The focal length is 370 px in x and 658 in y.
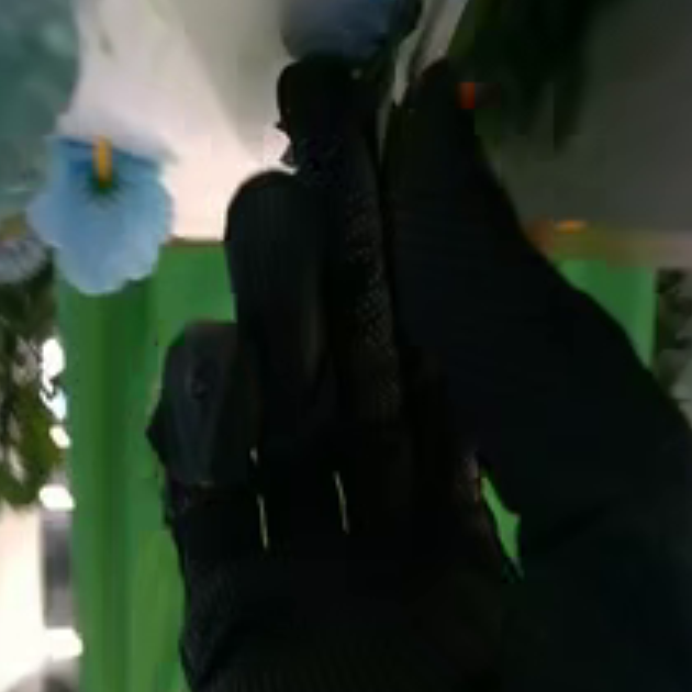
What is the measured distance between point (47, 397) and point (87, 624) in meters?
2.001

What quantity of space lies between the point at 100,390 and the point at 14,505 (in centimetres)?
216.3

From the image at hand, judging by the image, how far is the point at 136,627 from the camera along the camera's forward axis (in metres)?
1.290

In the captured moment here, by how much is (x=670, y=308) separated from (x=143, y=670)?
3322 mm

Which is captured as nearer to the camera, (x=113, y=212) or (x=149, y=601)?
(x=113, y=212)

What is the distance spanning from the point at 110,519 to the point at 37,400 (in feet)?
6.736

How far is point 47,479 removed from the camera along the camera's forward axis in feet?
9.009

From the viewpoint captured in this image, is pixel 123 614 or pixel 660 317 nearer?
pixel 123 614

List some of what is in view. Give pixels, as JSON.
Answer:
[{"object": "blue flower", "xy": [341, 11]}, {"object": "pale blue bloom", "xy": [107, 196]}]

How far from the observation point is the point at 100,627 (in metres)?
1.274

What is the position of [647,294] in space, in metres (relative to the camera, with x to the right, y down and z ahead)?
(1.007, -0.096, 1.231)

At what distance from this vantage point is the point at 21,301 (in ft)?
8.520

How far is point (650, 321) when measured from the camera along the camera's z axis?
1.232 m

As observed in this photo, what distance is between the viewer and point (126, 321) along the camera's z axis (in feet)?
4.163

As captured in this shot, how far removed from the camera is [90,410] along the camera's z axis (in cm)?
124.0

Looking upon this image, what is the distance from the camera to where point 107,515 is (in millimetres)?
1268

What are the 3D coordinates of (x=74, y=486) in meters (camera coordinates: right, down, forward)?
(-0.906, 0.263, 1.230)

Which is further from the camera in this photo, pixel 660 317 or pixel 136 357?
pixel 660 317
